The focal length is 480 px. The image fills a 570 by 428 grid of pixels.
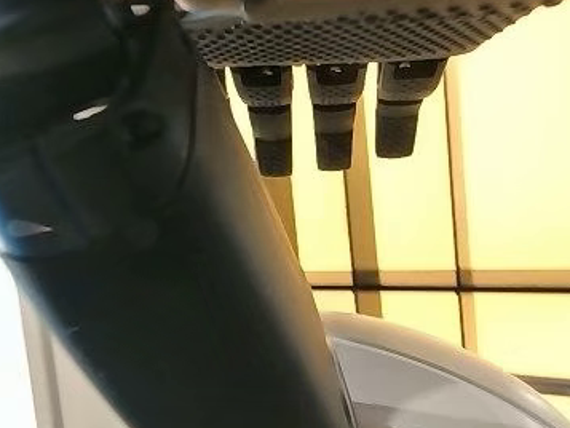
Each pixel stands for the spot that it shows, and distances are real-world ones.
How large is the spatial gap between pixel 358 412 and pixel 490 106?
1.933 ft

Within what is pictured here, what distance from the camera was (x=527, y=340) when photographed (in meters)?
0.704

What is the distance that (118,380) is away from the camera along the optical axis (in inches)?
2.55

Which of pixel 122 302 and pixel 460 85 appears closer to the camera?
pixel 122 302

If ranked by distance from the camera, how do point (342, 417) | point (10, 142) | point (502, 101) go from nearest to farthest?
point (10, 142)
point (342, 417)
point (502, 101)

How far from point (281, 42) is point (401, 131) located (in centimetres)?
8.6

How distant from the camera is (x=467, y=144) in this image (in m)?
0.720

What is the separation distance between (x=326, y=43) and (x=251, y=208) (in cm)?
3.6

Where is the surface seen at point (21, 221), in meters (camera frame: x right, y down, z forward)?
(-0.029, 0.001, 0.054)

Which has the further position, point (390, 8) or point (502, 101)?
point (502, 101)

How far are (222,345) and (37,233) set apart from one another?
0.087ft

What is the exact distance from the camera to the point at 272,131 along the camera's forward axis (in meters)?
0.158

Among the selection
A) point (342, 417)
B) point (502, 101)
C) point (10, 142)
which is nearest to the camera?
point (10, 142)

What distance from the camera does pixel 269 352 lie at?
68 mm

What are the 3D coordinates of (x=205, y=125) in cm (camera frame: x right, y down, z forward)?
(-0.9, -1.0, 5.6)

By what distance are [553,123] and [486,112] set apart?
0.090 meters

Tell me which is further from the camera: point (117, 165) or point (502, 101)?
point (502, 101)

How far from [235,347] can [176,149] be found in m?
0.028

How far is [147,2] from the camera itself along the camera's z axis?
5.3cm

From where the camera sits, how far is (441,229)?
2.522 ft

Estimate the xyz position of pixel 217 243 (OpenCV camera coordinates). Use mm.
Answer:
(-8, 4, 59)

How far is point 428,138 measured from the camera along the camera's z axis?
0.768 metres

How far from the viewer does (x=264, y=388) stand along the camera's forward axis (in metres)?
0.070
